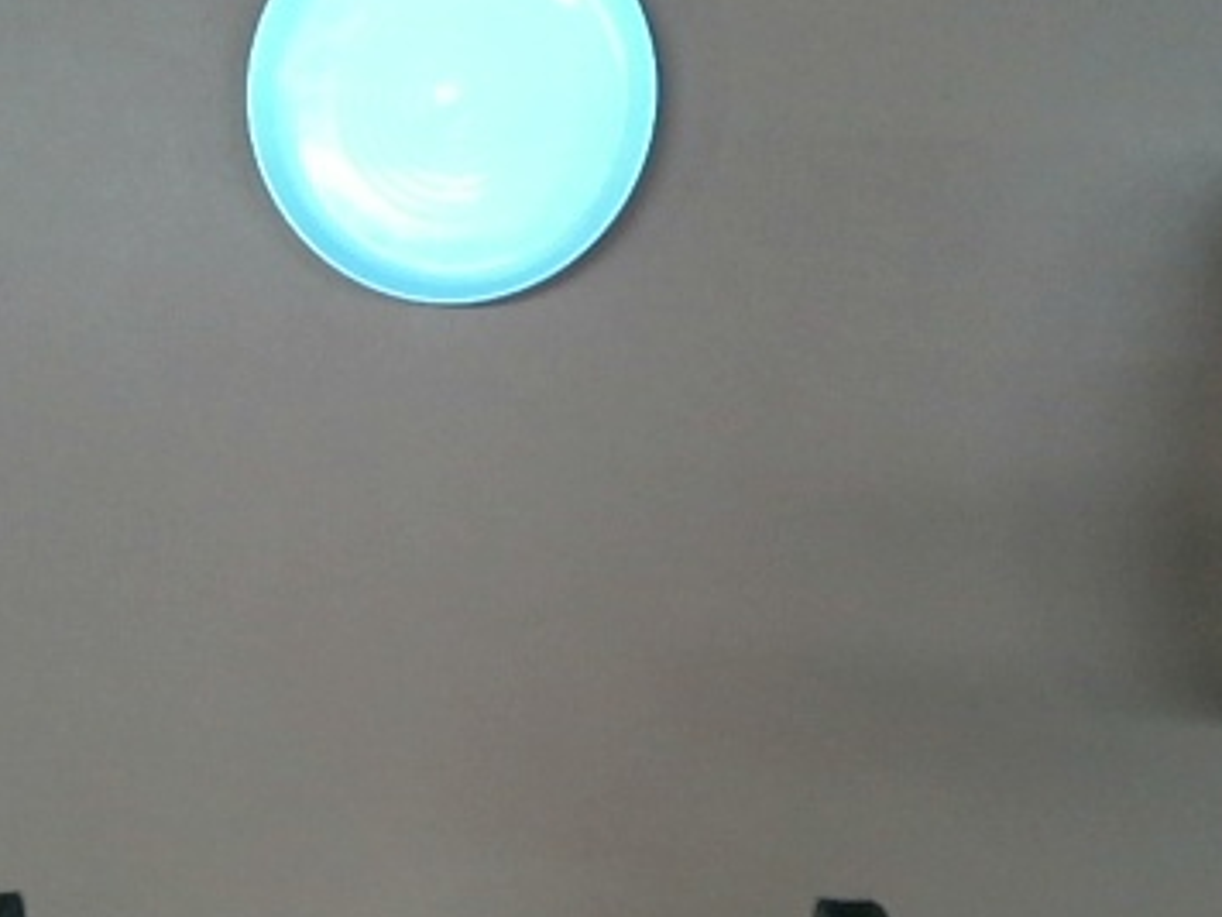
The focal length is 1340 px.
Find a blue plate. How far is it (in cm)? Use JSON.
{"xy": [447, 87], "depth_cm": 60.6}
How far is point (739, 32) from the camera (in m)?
0.60
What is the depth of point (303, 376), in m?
0.64
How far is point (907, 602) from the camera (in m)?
0.62
